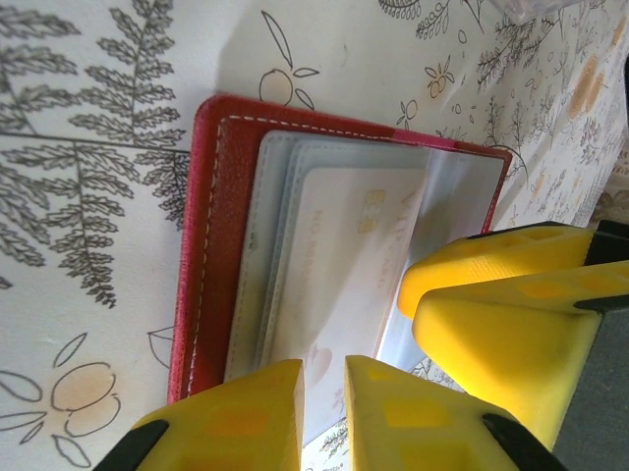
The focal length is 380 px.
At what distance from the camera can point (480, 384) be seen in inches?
3.61

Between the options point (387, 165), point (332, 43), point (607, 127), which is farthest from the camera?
point (607, 127)

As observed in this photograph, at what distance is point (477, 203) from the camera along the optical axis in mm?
170

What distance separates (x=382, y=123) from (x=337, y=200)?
0.030m

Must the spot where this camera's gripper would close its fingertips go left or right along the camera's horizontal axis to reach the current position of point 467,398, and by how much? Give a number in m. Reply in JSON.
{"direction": "right", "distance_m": 0.025}

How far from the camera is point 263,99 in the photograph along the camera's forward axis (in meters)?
0.075

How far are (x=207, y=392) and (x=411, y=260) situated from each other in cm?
8.8

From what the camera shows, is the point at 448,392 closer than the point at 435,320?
Yes

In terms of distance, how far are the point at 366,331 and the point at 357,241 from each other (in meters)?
0.040

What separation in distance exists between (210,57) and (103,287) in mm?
43

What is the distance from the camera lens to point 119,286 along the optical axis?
67mm

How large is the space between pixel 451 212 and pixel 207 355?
109 mm

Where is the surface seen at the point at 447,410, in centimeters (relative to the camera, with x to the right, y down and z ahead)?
(2.2, 3.0, 6.6)

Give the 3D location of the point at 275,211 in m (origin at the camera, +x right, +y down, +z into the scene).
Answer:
(-0.009, -0.005, 0.081)

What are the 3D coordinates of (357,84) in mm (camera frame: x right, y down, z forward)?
(10, -37, 93)

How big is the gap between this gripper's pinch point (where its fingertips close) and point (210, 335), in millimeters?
31

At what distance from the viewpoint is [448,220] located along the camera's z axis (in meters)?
0.153

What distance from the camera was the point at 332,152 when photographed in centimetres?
8.4

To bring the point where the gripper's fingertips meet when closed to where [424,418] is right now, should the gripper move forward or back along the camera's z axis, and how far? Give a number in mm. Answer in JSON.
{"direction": "back", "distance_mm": 24}

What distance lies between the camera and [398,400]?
0.232 ft

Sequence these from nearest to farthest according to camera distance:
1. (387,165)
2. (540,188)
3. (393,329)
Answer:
(387,165)
(393,329)
(540,188)

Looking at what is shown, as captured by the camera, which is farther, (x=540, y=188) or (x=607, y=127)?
(x=607, y=127)

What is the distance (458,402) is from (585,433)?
38 mm

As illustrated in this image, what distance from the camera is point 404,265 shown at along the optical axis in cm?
13.5

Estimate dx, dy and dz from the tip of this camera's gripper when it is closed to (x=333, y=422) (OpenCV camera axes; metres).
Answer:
(0.004, 0.035, 0.047)

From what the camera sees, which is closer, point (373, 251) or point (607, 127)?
point (373, 251)

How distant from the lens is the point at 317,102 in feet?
0.281
